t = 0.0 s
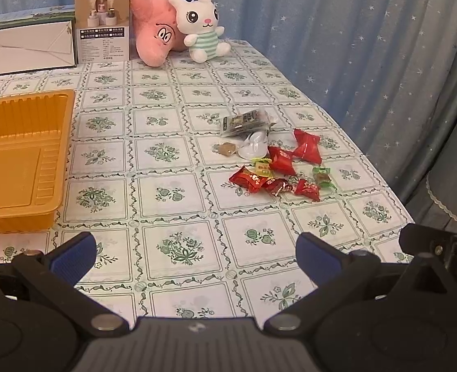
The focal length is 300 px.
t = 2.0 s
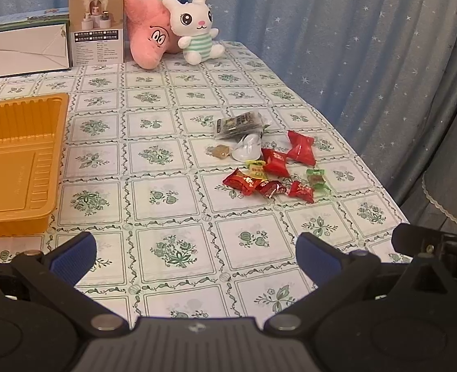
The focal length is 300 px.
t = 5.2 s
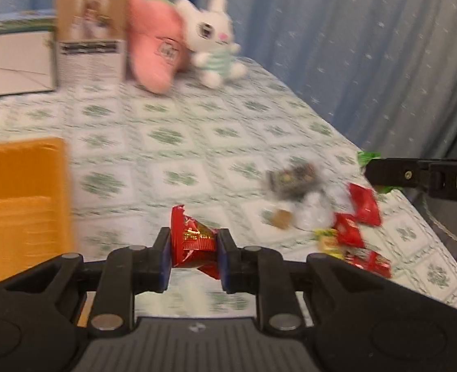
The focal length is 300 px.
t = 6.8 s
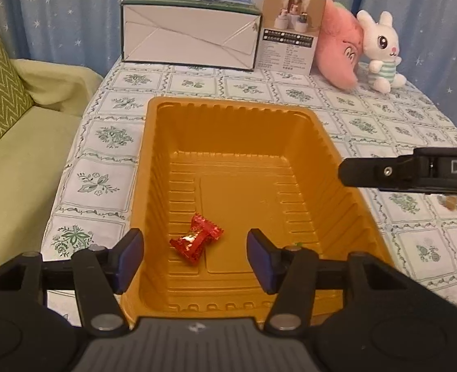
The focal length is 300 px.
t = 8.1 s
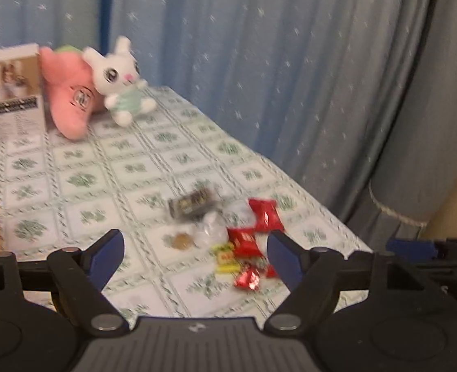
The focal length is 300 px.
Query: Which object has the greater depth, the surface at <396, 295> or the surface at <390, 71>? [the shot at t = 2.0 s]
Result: The surface at <390, 71>, by depth.
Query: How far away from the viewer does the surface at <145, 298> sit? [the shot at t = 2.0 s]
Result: The surface at <145, 298> sits about 0.302 meters away.
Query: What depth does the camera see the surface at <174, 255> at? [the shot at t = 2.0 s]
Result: Roughly 0.349 meters.
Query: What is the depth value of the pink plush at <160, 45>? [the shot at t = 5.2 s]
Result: 0.537 meters or so.
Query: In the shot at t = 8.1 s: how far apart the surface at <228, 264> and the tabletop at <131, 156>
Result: 0.292 meters or so.
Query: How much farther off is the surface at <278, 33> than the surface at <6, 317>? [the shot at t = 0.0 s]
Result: Estimated 0.913 meters.
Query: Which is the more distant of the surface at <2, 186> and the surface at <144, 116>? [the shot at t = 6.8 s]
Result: The surface at <2, 186> is farther.
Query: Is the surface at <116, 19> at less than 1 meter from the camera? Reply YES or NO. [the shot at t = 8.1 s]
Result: YES
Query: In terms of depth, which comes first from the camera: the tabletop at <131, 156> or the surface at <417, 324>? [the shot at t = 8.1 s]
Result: The closer one is the surface at <417, 324>.
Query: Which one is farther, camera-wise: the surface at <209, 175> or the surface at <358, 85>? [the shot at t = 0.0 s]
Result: That would be the surface at <358, 85>.
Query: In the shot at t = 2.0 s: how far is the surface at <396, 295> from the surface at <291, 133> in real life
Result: approx 0.481 meters
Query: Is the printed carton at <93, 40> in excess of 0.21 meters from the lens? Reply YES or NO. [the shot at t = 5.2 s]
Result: YES
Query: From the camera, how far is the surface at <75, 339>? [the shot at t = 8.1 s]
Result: Around 0.052 meters.
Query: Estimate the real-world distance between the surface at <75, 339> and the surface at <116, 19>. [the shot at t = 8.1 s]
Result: Somewhere around 0.828 meters.
